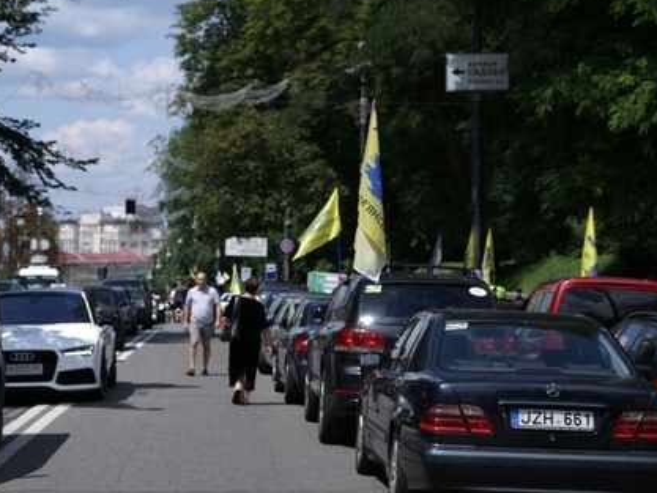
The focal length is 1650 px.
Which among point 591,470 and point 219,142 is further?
point 219,142

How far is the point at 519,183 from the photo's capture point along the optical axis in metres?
38.7

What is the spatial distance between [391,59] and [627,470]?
4100cm

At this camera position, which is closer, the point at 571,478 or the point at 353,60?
the point at 571,478

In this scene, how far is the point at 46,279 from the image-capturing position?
50.0m

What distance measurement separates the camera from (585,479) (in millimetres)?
9948

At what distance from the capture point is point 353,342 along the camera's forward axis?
15570 mm

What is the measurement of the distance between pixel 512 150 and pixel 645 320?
23913 millimetres

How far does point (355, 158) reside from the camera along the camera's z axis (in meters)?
63.8

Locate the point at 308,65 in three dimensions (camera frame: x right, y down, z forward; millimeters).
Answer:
(-722, -6382, 58214)

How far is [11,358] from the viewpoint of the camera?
69.1 feet

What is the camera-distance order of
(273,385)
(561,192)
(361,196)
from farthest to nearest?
1. (561,192)
2. (273,385)
3. (361,196)

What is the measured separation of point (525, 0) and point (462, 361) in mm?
27708

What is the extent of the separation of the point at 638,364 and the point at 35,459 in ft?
17.8

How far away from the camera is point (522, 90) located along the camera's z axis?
3638cm

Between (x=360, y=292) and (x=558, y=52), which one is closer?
(x=360, y=292)

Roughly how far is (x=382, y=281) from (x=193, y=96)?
46.0m

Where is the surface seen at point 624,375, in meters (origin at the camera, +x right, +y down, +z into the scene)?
(1.90, 0.83, 10.62)

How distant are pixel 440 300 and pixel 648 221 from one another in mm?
20288

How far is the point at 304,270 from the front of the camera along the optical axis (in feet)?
241

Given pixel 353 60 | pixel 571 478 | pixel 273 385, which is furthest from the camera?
pixel 353 60

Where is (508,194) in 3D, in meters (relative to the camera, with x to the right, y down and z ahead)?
(4.27, -1.24, 39.31)

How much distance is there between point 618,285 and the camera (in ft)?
65.9
